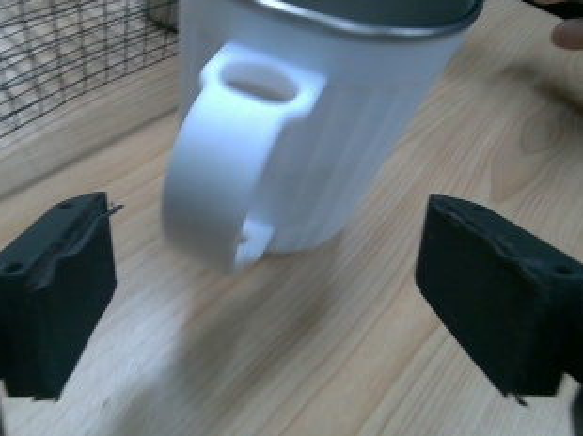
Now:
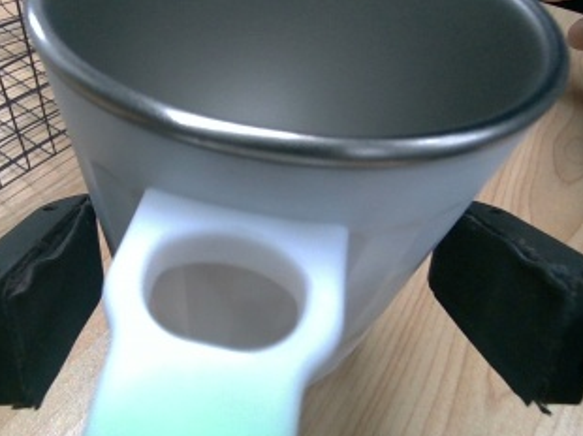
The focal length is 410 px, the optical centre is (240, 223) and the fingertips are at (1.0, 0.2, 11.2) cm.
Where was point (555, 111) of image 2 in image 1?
[531, 100]
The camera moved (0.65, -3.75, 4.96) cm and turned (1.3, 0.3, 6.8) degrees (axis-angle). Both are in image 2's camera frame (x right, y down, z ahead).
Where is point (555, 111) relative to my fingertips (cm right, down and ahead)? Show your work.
In image 1: (531, 100)
Lens distortion: small
Corrected for the turn = (531, 100) rotated by (-1.3, -0.3, -6.8) degrees = (510, 77)
Disparity in x = 510 − 555 = -45 px
Pixels from centre = 510 − 240 = 270 px
Depth = (focal length × move right − pixels from centre × move ahead) ÷ disparity = (410 × 0.65 − 270 × 4.96) ÷ (-45) = (266.5 − 1339.2) ÷ (-45) = -1072.7 ÷ (-45) = 23.8 cm
Right of the camera ≈ 18.5 cm
Down from the camera ≈ -6.6 cm
From the fingertips = (right, down, depth) − fingertips = (18.5, -6.6, 23.8) − (1.0, 0.2, 11.2) = (17.5, -6.8, 12.6) cm
Between the fingers? no
